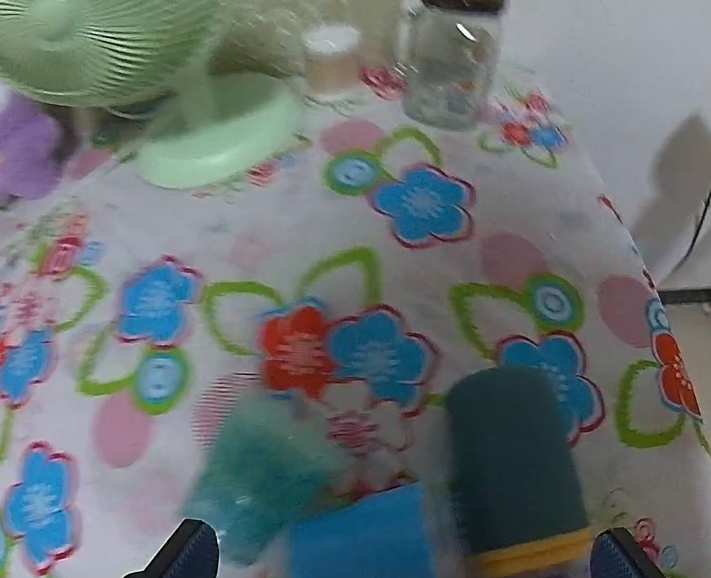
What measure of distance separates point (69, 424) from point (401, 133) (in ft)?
1.236

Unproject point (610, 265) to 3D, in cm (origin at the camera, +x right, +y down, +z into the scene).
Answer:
(20.5, -2.8, 33.3)

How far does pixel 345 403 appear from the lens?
0.281 metres

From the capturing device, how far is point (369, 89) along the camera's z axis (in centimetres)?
46.8

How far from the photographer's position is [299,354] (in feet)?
0.988

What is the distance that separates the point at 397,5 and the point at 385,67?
0.267 feet

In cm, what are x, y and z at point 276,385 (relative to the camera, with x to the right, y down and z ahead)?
(-5.2, 6.1, 29.0)

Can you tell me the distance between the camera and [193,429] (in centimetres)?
27.6

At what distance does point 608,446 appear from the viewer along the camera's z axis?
0.831ft

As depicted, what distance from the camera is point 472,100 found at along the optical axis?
15.17 inches

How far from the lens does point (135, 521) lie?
0.244 m

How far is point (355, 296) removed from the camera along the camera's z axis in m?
0.323

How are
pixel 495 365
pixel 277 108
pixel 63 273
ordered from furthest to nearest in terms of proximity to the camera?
pixel 277 108, pixel 63 273, pixel 495 365

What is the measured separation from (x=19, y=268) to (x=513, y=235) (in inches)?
18.23

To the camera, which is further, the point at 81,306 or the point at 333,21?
the point at 333,21

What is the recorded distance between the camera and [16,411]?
292 millimetres

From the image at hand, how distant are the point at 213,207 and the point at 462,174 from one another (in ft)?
0.704

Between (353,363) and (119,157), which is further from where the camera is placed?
(119,157)

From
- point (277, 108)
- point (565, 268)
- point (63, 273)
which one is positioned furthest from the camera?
point (277, 108)

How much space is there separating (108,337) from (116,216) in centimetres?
13.2

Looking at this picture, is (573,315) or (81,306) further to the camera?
(81,306)

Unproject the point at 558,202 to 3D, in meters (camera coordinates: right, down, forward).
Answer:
(0.173, -0.083, 0.370)

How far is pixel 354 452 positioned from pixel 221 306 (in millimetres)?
145
